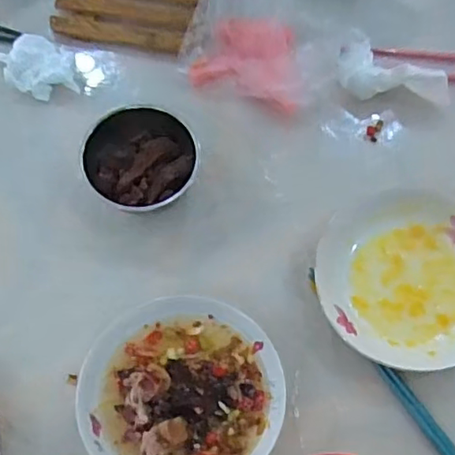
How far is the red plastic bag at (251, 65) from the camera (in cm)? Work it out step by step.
Endpoints: (188, 71), (298, 71)
Physical size ≈ 10.8 cm
Size in pixels = 298 − 188 = 110 px
Focal length ≈ 570 px
Distance from the camera = focal length × physical size ÷ size in pixels = 570 × 10.8 ÷ 110 = 56.0 cm
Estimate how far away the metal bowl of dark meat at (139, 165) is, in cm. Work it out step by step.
Endpoints: (80, 158), (197, 158)
Physical size ≈ 10.9 cm
Size in pixels = 197 − 80 = 117 px
Distance from the camera = focal length × physical size ÷ size in pixels = 570 × 10.9 ÷ 117 = 53.1 cm
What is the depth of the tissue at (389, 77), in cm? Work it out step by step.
Endpoints: (336, 67), (447, 76)
Physical size ≈ 11.2 cm
Size in pixels = √((447 − 336)² + (76 − 67)²) = 111 px
Distance from the camera = focal length × physical size ÷ size in pixels = 570 × 11.2 ÷ 111 = 57.5 cm
